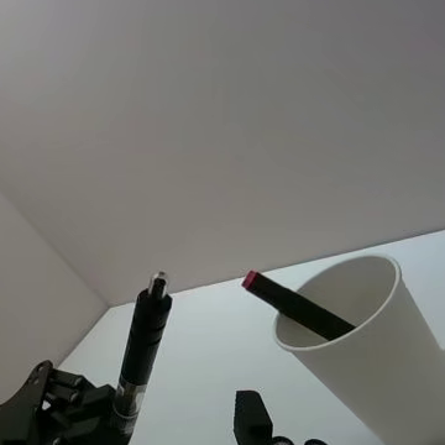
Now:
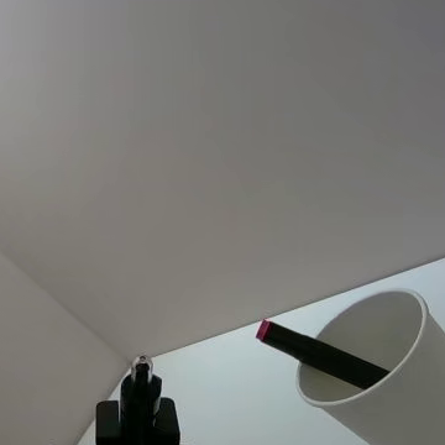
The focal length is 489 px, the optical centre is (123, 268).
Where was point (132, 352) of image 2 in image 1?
[116, 293]
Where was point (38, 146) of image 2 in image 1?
[46, 76]
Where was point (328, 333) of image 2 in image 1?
[307, 288]
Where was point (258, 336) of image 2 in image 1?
[244, 285]
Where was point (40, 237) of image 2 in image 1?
[37, 170]
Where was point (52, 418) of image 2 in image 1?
[32, 346]
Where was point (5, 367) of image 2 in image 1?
out of view
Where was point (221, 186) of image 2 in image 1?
[224, 138]
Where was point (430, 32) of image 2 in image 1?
out of view
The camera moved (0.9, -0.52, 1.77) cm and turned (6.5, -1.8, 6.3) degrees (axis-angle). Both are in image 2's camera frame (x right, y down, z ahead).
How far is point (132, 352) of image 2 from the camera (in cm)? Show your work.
Match in image 1: (116, 293)
Lens distortion: small
With the camera's turn undone = (116, 293) rotated by (-6.5, 1.8, -6.3) degrees = (137, 349)
Disparity in x = 137 - 132 = 5 px, too small to triangulate
Estimated depth ≈ 97.7 cm
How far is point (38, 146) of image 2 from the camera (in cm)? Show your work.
Match in image 1: (46, 76)
Lens distortion: small
With the camera's turn undone = (46, 76) rotated by (-6.5, 1.8, -6.3) degrees = (47, 146)
Disparity in x = 47 - 38 = 9 px, too small to triangulate
Estimated depth ≈ 67.0 cm
